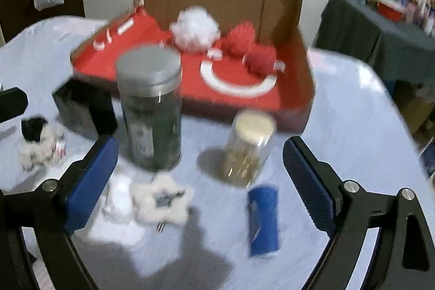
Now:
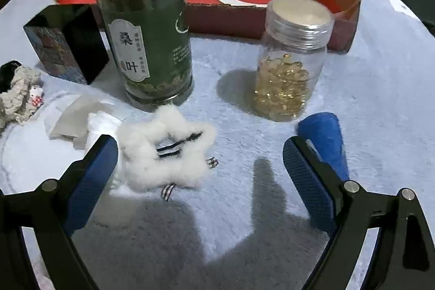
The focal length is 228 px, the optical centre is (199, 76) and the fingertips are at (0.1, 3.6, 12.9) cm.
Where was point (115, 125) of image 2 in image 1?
[128, 182]
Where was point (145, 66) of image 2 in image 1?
[151, 150]
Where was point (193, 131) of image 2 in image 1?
[180, 190]
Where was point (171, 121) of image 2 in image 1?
[165, 183]
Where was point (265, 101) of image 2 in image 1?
[229, 172]
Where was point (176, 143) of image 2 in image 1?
[167, 196]
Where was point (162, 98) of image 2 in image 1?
[161, 167]
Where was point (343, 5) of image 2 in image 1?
[302, 100]
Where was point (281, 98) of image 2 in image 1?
[239, 172]
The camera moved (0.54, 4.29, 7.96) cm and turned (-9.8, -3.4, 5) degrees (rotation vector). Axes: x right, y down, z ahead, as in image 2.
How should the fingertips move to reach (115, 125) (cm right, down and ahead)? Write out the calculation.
In image 1: (128, 182)
Lens distortion: too large to triangulate
Depth by eye ≈ 14.1 cm
Right of the camera ≈ -5.5 cm
Down from the camera ≈ 3.3 cm
Offset = (right, down, depth) − fingertips = (-5.5, 3.3, 14.1) − (0.1, 3.6, 12.9) = (-5.6, -0.3, 1.2) cm
Between the fingers? no
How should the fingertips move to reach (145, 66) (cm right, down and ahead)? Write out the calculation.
In image 1: (151, 150)
Lens distortion: too large to triangulate
Depth by eye ≈ 14.0 cm
Right of the camera = (x − centre x) × depth ÷ focal length = (145 − 199) × 14.0 ÷ 228 = -3.3 cm
Down from the camera = (y − centre y) × depth ÷ focal length = (66 − 76) × 14.0 ÷ 228 = -0.6 cm
Offset = (right, down, depth) − fingertips = (-3.3, -0.6, 14.0) − (0.1, 3.6, 12.9) = (-3.4, -4.2, 1.1) cm
Between the fingers? no
